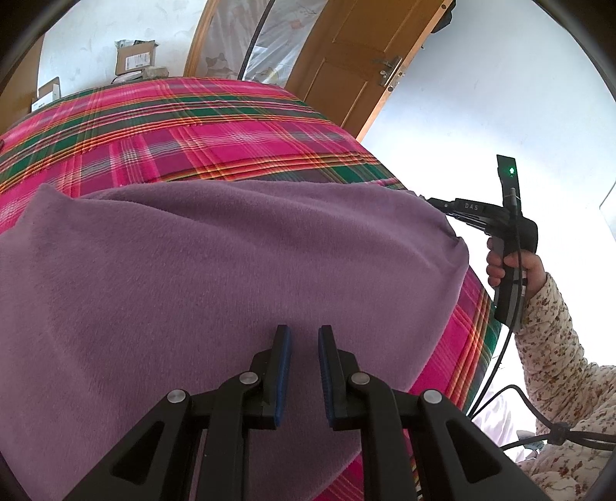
Prompt: Tell me how far it is between the point at (130, 295) and the point at (414, 91). Use millimetres. A rough figure will do.
Response: They're about 1426 mm apart.

Prompt: Depth of the point at (162, 102) from the viewer in millimetres? A rough figure will do.
Response: Approximately 243 mm.

Prompt: How far into the scene is the point at (130, 295), counting from the camera in millimetres? A rough figure will do.
Response: About 96 mm from the camera.

Prompt: The point at (414, 91) — depth in millimetres? A rough figure will do.
Response: The camera is 883 mm from the point at (414, 91).

Prompt: How far away does the point at (127, 372) sit from the point where this was shot in millimetres? A rough figure will do.
Response: Roughly 79 mm.

